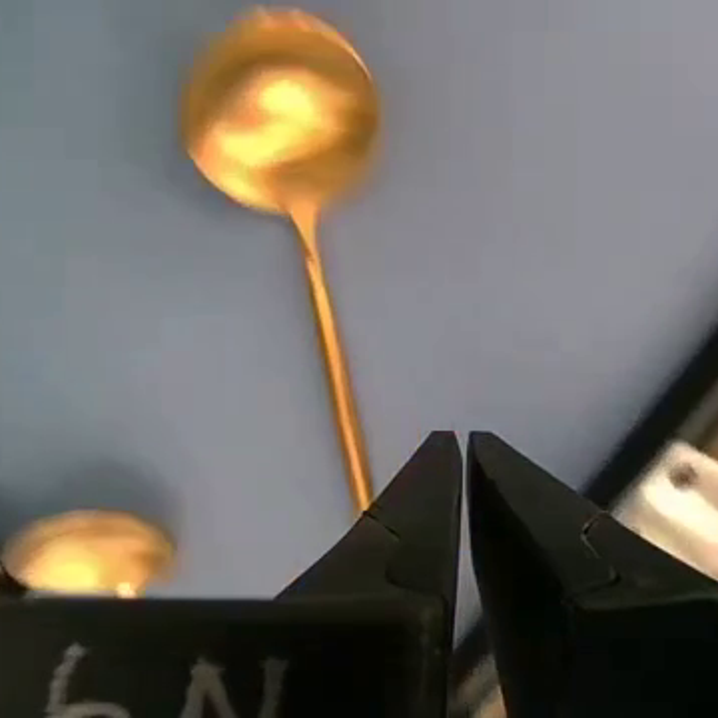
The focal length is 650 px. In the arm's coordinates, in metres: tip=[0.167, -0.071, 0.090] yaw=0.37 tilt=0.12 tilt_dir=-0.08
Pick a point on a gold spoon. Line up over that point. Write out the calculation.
Gold spoon: at (282, 96)
Going straight down, the gripper lands at: (410, 275)
Gap right in the picture ≈ -0.034 m
Gap up in the picture ≈ 0.055 m
Picture right, in the arm's axes = (cos(yaw), sin(yaw)) = (cos(0.37), sin(0.37)) = (0.932, 0.362)
Picture up, in the arm's axes = (-sin(yaw), cos(yaw)) = (-0.362, 0.932)
Move = gap right × picture right + gap up × picture up = -0.034 × (0.932, 0.362) + 0.055 × (-0.362, 0.932) = (-0.052, 0.039) m
Target = tip + move = (0.167, -0.071) + (-0.052, 0.039) = (0.115, -0.032) m
Distance to move = √((-0.052)² + 0.039²) = 0.065 m
Lined up to begin with (within 0.02 m)? 0.065 ≥ 0.02, so no
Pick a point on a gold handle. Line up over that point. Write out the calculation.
Gold handle: at (304, 216)
Going straight down, the gripper lands at: (410, 275)
Gap right in the picture ≈ -0.032 m
Gap up in the picture ≈ 0.023 m
Picture right, in the arm's axes = (cos(yaw), sin(yaw)) = (cos(0.37), sin(0.37)) = (0.932, 0.362)
Picture up, in the arm's axes = (-sin(yaw), cos(yaw)) = (-0.362, 0.932)
Move = gap right × picture right + gap up × picture up = -0.032 × (0.932, 0.362) + 0.023 × (-0.362, 0.932) = (-0.038, 0.010) m
Target = tip + move = (0.167, -0.071) + (-0.038, 0.010) = (0.129, -0.061) m
Distance to move = √((-0.038)² + 0.010²) = 0.039 m
Lined up to begin with (within 0.02 m)? 0.039 ≥ 0.02, so no
